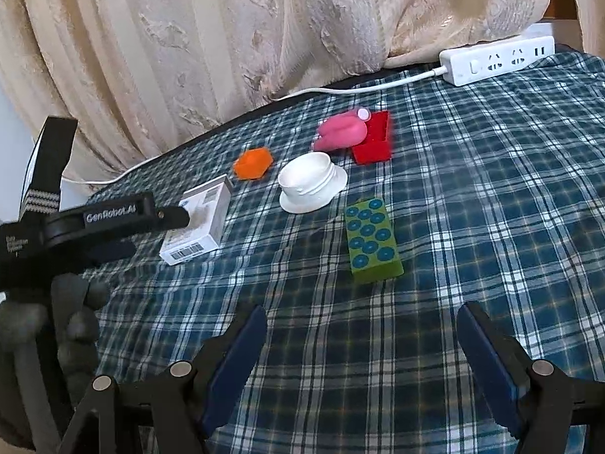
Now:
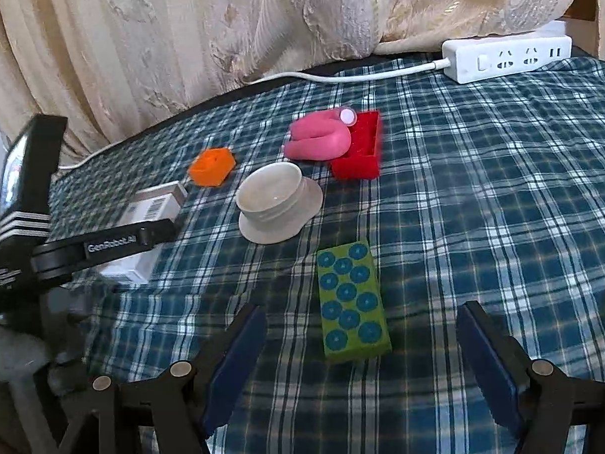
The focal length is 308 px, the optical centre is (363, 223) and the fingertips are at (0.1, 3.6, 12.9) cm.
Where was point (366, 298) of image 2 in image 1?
[382, 232]
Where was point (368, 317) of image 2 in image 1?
[384, 244]
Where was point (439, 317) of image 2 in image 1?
[439, 245]
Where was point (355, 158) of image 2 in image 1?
[371, 144]
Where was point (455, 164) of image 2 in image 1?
[451, 145]
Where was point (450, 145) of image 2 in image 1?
[447, 132]
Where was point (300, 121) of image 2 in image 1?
[325, 123]
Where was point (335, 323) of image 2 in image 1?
[359, 250]
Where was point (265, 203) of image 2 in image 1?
[302, 180]
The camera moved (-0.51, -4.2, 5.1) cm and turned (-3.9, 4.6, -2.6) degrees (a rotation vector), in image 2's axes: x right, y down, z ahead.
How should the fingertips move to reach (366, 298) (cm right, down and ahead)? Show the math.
Match in image 1: (382, 232)
Lens distortion: small
Without the rotation = (382, 232) rotated by (3.9, -4.6, 2.6) degrees = (357, 211)
Shift in y = 211 - 298 = -87 px
Pixels from centre = 211 - 223 = -12 px
Depth = (focal length · move down - pixels from centre · move ahead) / shift = (308 · (-4.2) - (-12) · 5.1) / (-87) = (-1293.6 - (-61.2)) / (-87) = -1232.4 / (-87) = 14.2 cm
Right of the camera = (x - centre x) · depth / focal length = (366 - 363) · 14.2 / 308 = 0.1 cm
Down from the camera = (y - centre y) · depth / focal length = (298 - 223) · 14.2 / 308 = 3.5 cm
From the fingertips = (right, down, depth) - fingertips = (0.1, 3.5, 14.2) - (0.1, 3.6, 12.9) = (0.0, -0.1, 1.3) cm
Between the fingers? maybe
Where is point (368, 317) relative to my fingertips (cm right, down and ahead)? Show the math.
Match in image 1: (384, 244)
Lens distortion: small
Without the rotation = (384, 244) rotated by (3.9, -4.6, 2.6) degrees = (359, 223)
Shift in y = 223 - 317 = -94 px
Pixels from centre = 223 - 223 = 0 px
Depth = (focal length · move down - pixels from centre · move ahead) / shift = (308 · (-4.2) - 0 · 5.1) / (-94) = (-1293.6 - 0) / (-94) = -1293.6 / (-94) = 13.8 cm
Right of the camera = (x - centre x) · depth / focal length = (368 - 363) · 13.8 / 308 = 0.2 cm
Down from the camera = (y - centre y) · depth / focal length = (317 - 223) · 13.8 / 308 = 4.2 cm
From the fingertips = (right, down, depth) - fingertips = (0.2, 4.2, 13.8) - (0.1, 3.6, 12.9) = (0.1, 0.6, 0.9) cm
Between the fingers? maybe
